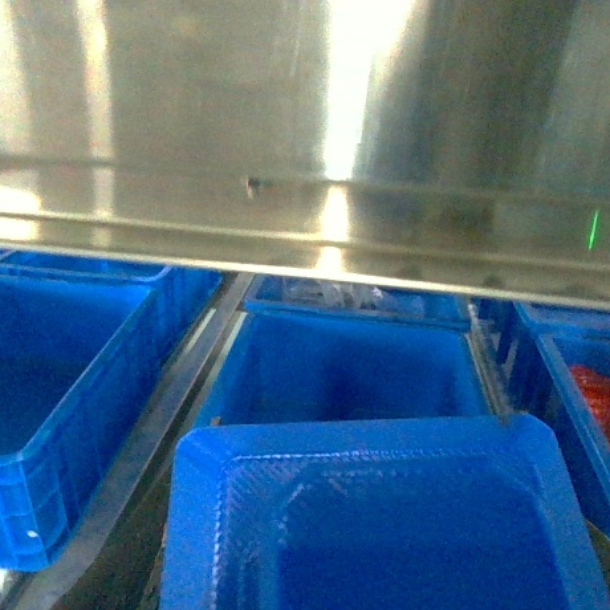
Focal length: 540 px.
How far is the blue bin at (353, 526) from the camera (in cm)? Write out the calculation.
Actual size ≈ 5.0 cm
Edges: (169, 526), (584, 526)
Size in pixels = 584 - 169 = 415 px
Distance from the camera = focal length * actual size / size in pixels = 540 * 5.0 / 415 = 6.5 cm
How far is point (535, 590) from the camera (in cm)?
6.0
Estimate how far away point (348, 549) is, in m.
0.063
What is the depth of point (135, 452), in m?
0.687
